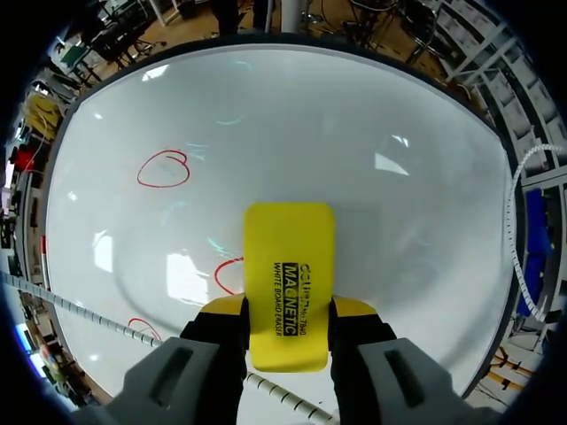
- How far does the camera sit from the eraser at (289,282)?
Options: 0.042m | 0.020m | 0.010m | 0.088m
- 0.088m
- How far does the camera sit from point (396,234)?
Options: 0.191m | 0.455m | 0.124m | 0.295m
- 0.124m
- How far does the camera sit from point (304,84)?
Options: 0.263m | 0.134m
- 0.134m
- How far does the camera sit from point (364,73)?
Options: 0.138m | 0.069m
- 0.138m
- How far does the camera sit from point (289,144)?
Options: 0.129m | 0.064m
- 0.129m
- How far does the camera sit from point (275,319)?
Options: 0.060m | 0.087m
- 0.087m
